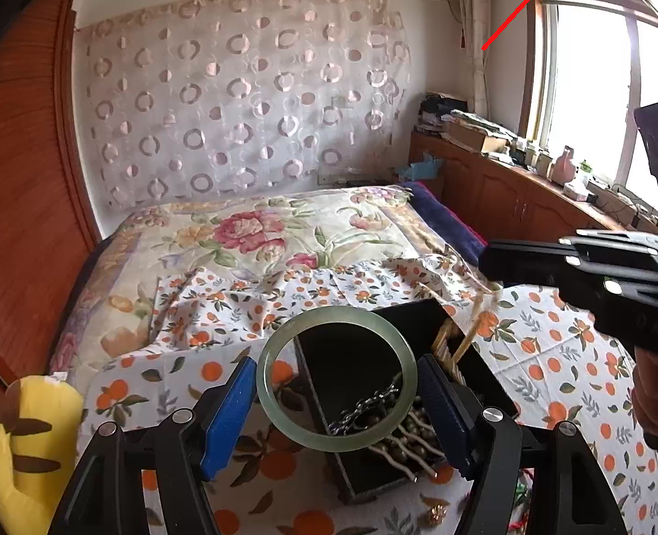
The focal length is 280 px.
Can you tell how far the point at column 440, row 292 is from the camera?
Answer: roughly 70.4 centimeters
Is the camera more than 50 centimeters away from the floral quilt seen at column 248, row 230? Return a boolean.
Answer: true
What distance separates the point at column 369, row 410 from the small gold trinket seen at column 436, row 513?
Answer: roughly 9.9 centimeters
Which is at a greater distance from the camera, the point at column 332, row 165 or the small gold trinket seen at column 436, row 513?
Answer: the point at column 332, row 165
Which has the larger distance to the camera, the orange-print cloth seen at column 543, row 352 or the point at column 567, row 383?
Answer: the orange-print cloth seen at column 543, row 352
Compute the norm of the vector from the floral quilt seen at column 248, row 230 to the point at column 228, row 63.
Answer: roughly 127.2 centimeters
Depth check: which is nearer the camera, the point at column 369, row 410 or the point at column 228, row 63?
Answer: the point at column 369, row 410
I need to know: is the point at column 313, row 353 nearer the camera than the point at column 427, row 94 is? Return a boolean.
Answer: true
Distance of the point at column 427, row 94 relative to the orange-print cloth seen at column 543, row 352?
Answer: roughly 218.8 centimeters
